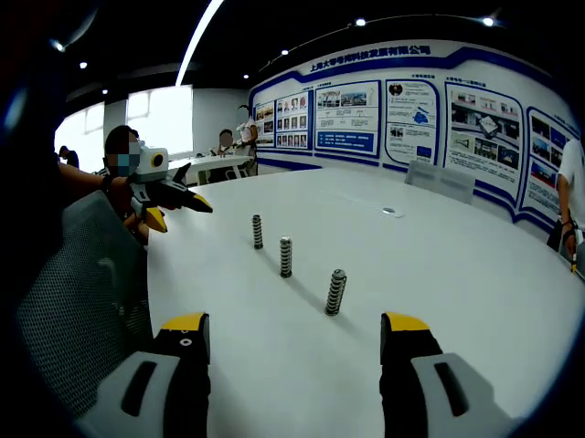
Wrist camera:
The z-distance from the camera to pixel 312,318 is 19.4 centimeters.
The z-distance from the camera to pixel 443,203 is 64.8 centimeters.
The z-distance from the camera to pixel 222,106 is 382.4 centimeters.
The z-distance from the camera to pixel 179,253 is 30.2 centimeters.
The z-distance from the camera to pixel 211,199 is 59.4 centimeters.
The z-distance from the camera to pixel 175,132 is 335.6 centimeters.
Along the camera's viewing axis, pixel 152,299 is 19.3 centimeters out.
